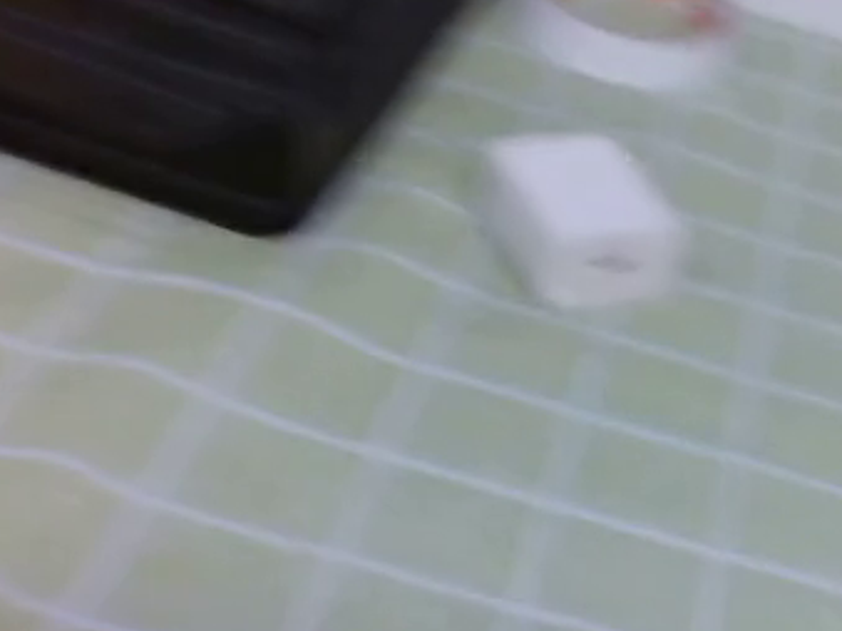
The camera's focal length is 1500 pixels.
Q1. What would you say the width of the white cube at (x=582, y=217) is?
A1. 6.3 cm

